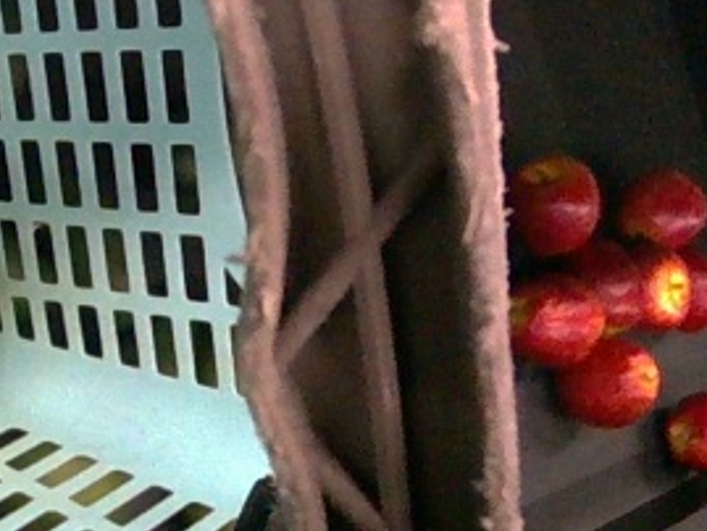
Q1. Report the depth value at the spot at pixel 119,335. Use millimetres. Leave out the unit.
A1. 308

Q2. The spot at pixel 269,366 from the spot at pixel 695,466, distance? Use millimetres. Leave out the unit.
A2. 911

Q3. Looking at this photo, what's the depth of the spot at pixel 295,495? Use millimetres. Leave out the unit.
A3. 67

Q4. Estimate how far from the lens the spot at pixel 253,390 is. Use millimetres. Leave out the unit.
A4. 66

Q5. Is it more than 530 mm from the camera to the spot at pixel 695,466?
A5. yes

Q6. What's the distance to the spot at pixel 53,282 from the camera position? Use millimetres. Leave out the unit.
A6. 314

